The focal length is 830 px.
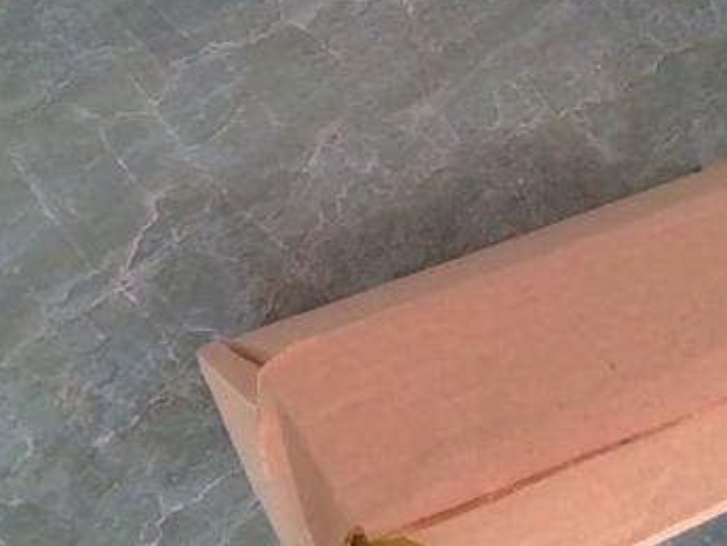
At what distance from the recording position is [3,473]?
20.3 cm

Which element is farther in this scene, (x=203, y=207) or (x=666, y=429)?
(x=203, y=207)

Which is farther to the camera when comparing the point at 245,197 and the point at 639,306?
the point at 245,197

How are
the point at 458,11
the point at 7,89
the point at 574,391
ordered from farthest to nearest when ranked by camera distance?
the point at 458,11, the point at 7,89, the point at 574,391

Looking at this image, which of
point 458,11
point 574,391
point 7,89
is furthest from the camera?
point 458,11

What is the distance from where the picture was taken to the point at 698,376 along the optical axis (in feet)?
0.36

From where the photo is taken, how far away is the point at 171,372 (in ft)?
0.69

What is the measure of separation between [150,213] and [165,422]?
0.05 m

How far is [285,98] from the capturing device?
21.3cm

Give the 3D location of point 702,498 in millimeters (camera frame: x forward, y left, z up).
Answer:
(109, -44, -29)

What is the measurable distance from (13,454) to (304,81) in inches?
4.71

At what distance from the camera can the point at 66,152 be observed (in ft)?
0.67

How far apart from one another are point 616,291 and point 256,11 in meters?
0.13

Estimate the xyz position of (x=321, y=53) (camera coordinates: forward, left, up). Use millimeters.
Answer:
(215, 11, 57)

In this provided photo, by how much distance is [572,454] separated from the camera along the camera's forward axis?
103 millimetres

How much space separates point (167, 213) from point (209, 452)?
62 mm

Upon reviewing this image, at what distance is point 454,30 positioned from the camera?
22.2 cm

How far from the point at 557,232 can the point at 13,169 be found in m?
0.14

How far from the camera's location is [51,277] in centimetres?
20.4

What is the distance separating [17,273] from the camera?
20.2cm

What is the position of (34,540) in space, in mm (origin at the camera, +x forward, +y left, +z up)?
(206, 83, -68)

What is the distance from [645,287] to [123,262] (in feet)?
0.45

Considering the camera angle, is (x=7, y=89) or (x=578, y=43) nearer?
(x=7, y=89)
